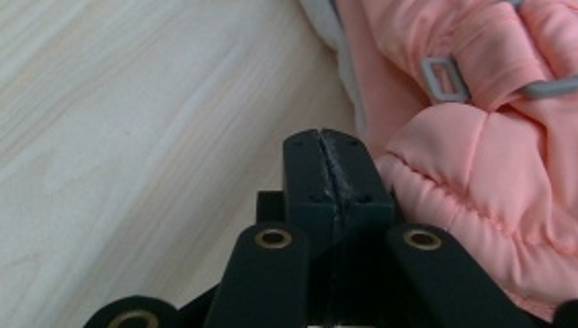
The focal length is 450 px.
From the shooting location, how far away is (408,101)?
0.161 m

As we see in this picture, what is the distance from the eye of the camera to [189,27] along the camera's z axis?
0.621 feet

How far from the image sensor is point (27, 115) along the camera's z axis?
0.549 ft

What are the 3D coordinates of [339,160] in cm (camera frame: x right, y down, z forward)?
(1.1, -0.1, 9.8)

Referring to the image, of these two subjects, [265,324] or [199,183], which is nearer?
[265,324]

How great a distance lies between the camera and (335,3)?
0.595ft

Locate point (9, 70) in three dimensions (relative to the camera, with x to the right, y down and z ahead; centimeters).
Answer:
(-11.0, -3.7, 17.1)

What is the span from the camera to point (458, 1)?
0.132 meters

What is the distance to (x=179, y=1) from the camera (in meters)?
0.192

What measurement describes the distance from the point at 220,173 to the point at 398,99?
7.3cm

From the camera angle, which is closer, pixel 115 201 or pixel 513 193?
pixel 513 193

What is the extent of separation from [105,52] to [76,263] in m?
0.084

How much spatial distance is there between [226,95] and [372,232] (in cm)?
11.6

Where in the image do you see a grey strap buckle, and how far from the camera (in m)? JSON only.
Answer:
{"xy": [445, 78], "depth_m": 0.126}

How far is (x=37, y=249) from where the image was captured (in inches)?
6.12

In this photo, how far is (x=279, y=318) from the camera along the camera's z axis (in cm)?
5.7

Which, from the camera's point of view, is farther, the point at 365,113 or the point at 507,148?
the point at 365,113
